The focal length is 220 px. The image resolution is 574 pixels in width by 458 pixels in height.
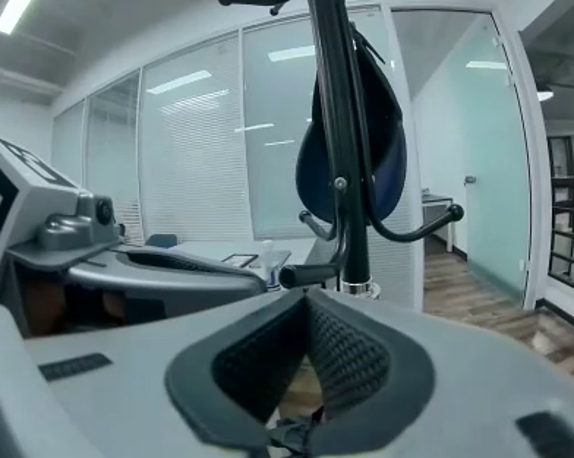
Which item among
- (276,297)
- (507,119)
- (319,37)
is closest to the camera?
(276,297)

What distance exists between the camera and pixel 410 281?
136.5 cm

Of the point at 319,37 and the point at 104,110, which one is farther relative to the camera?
the point at 104,110

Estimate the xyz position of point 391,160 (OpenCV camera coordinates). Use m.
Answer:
(0.122, -0.077, 0.230)

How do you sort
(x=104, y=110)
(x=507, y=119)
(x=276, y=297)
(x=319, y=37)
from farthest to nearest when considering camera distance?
(x=104, y=110) > (x=507, y=119) > (x=319, y=37) > (x=276, y=297)

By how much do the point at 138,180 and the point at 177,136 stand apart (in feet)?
2.093

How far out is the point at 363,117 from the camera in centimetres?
20.6

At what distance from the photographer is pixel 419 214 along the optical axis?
124.8 centimetres

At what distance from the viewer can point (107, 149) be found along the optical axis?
2.006 m

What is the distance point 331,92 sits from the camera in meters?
0.201

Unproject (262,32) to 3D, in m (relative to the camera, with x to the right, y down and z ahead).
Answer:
(-0.223, -1.507, 1.291)

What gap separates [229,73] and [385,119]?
1.720 meters

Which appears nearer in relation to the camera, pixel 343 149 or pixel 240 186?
pixel 343 149

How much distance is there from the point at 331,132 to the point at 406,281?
146.1 centimetres

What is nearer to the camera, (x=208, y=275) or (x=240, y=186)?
(x=208, y=275)

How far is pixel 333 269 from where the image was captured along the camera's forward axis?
17.4 cm

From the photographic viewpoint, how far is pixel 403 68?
1.094 metres

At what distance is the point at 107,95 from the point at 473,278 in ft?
14.843

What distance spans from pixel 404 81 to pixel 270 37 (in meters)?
1.078

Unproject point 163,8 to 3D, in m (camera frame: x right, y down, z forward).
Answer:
(-1.418, -2.250, 1.456)

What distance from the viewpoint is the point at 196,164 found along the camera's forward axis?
1.666m

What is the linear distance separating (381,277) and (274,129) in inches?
49.66

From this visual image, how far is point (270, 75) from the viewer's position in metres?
1.357
